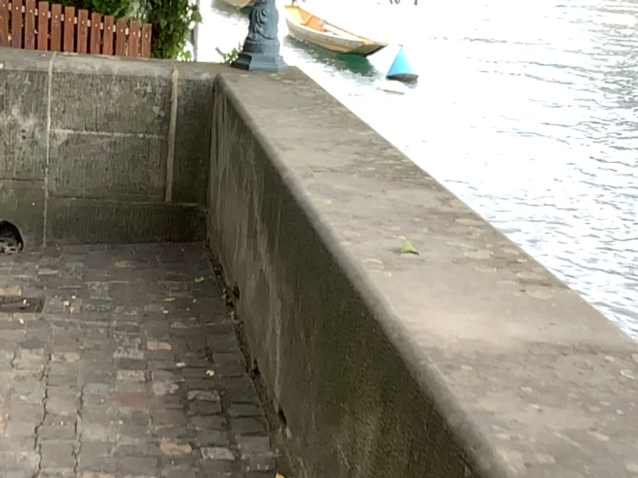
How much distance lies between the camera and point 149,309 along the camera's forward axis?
4.38 metres

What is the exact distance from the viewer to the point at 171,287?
15.4 feet

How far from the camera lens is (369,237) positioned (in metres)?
2.67

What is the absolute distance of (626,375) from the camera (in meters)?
1.99

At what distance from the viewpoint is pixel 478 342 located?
2068 mm

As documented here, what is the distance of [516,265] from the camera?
2594 mm

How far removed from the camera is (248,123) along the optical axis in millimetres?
4136

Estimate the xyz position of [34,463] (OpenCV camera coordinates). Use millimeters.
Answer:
(-733, 582, 2972)

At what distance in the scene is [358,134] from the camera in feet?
13.0

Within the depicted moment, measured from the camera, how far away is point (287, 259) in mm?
3212
